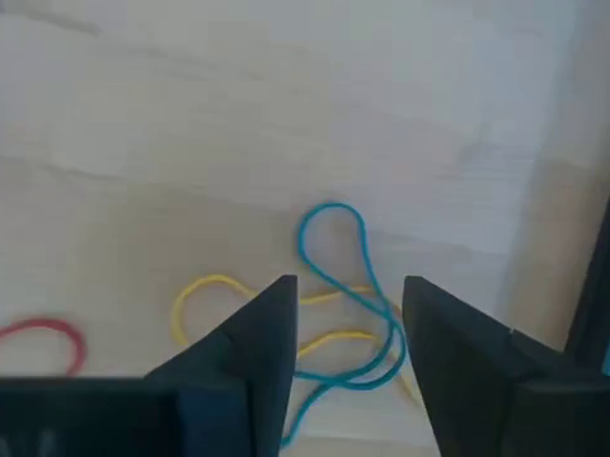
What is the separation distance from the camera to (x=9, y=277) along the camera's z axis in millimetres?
144

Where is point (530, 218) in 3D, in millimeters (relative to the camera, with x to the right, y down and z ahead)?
(101, -4, 182)

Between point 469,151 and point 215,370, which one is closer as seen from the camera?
point 215,370

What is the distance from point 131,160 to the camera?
0.146 meters

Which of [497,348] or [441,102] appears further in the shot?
[441,102]

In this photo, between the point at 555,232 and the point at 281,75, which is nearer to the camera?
the point at 281,75

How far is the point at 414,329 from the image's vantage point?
0.094 metres

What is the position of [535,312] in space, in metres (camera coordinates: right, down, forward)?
(0.108, 0.040, 0.191)

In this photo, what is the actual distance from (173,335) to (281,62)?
0.364ft

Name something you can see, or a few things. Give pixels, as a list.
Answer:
- blue band [347,292]
- yellow band [215,278]

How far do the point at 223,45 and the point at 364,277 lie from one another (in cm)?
10.4

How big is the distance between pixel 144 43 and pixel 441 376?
137 mm

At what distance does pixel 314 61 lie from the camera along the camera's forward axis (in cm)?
15.3

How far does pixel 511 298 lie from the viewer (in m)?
0.187

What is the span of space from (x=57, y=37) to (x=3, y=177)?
0.165 ft

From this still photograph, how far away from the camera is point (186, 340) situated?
161mm

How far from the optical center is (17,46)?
13.4 cm

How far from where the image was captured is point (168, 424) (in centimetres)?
3.5
